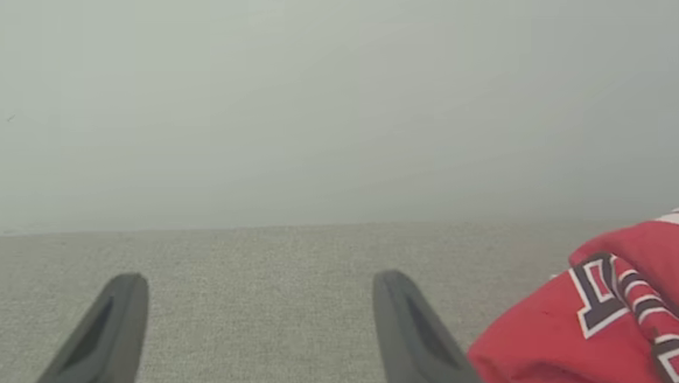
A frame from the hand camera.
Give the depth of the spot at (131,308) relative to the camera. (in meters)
0.088 m from the camera.
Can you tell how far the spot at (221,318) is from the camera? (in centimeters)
Estimated at 32.7 cm.
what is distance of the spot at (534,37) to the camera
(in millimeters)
604 mm.
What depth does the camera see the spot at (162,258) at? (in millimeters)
402 mm, roughly.
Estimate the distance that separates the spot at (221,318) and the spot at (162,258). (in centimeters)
Straight line: 9.9 cm.
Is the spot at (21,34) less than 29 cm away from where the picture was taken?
no
